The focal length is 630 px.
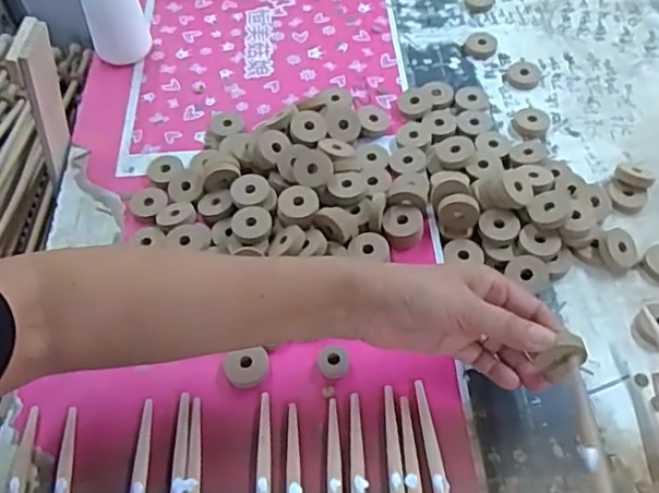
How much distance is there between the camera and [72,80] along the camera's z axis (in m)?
0.937

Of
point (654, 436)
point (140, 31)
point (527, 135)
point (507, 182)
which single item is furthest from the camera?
point (140, 31)

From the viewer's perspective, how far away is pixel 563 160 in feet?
1.998

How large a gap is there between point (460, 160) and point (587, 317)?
0.584ft

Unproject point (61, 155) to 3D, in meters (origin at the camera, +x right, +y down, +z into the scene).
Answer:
(-0.260, -0.089, 0.611)

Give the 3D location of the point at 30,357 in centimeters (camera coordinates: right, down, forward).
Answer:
(-17.7, 6.5, 37.0)

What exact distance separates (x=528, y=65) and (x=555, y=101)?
5.5 centimetres

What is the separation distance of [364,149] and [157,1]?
1.188ft

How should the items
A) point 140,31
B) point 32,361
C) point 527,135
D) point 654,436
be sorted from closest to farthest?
point 32,361
point 654,436
point 527,135
point 140,31

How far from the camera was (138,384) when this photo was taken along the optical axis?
1.596 feet

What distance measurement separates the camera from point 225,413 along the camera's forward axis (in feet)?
1.550

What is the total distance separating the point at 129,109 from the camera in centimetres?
66.8

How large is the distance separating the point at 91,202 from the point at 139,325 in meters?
0.243

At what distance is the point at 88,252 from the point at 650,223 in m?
0.470

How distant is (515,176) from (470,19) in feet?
0.882

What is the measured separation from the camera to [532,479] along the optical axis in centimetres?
44.2

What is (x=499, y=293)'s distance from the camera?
17.16 inches

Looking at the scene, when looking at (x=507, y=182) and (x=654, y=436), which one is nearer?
(x=654, y=436)

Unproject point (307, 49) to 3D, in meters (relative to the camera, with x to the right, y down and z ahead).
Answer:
(-0.025, -0.224, 0.714)

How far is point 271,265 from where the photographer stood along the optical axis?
0.416 m

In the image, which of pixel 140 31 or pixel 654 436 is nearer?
pixel 654 436

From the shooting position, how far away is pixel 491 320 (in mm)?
419

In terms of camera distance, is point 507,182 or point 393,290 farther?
point 507,182
